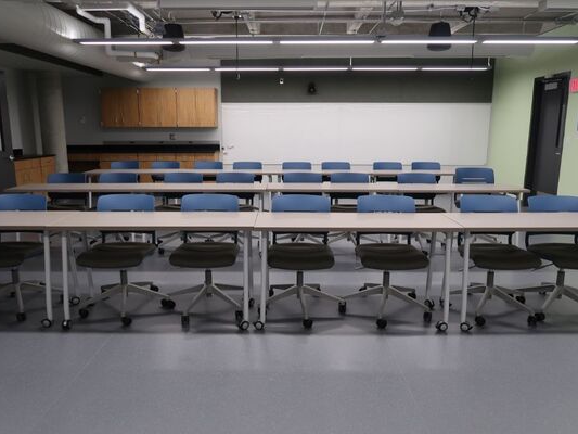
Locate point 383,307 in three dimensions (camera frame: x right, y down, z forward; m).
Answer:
(0.74, 0.71, 3.59)

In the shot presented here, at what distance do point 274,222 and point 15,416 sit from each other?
6.65ft

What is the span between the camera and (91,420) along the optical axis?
2347 mm

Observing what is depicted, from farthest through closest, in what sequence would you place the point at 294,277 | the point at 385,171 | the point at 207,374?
1. the point at 385,171
2. the point at 294,277
3. the point at 207,374

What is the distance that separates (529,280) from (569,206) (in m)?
0.88

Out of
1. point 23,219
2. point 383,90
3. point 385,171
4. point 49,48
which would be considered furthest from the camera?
point 383,90

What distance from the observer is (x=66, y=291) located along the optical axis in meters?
3.39

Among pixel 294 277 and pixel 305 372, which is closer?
pixel 305 372

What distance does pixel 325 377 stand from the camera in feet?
9.21

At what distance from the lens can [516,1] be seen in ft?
17.6

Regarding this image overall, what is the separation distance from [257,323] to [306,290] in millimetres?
554

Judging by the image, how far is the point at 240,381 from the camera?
9.00 ft

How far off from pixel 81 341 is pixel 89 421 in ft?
3.34

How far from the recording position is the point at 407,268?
11.4 feet

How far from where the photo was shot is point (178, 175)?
625 centimetres

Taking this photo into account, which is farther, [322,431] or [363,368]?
[363,368]

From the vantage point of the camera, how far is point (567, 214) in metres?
3.99

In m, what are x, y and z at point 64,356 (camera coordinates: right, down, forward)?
(-1.50, 0.93, 3.01)

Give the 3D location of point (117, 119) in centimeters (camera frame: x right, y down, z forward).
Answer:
(-397, -225, 1044)

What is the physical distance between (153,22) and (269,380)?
22.2 feet

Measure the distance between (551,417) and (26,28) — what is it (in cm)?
642

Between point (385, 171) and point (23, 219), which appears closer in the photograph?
point (23, 219)

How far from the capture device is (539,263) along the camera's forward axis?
359cm
